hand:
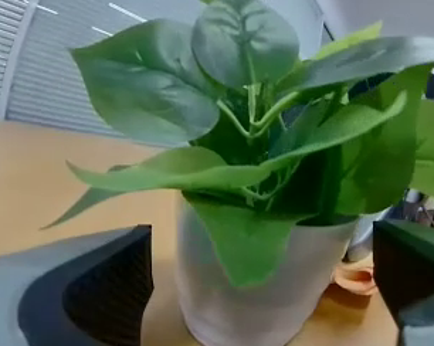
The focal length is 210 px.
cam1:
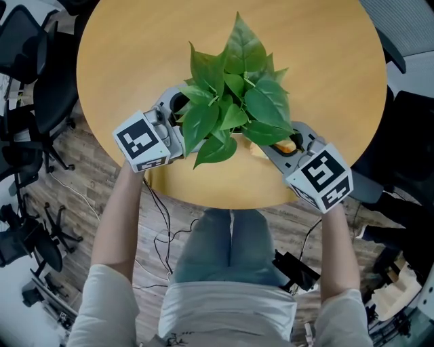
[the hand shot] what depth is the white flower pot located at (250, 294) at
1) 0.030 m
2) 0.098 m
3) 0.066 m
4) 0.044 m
2) 0.098 m
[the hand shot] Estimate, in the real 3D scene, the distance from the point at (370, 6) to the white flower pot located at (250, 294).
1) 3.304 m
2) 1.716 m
1) 3.304 m
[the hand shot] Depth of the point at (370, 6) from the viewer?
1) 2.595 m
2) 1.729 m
2) 1.729 m
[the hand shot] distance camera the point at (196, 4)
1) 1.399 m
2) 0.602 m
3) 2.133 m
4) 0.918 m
4) 0.918 m
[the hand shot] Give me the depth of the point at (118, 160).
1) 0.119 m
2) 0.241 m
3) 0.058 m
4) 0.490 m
4) 0.490 m
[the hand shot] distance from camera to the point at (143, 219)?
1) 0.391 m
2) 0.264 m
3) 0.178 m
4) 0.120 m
2) 0.264 m
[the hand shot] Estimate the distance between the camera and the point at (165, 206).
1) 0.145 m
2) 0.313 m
2) 0.313 m
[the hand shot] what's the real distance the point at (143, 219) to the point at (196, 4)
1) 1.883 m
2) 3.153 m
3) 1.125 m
3) 1.125 m
